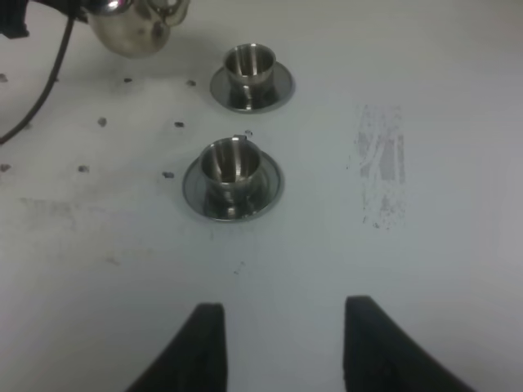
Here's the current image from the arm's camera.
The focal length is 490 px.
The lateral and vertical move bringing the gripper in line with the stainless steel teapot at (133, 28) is 4 inches to the left and 2 inches up.
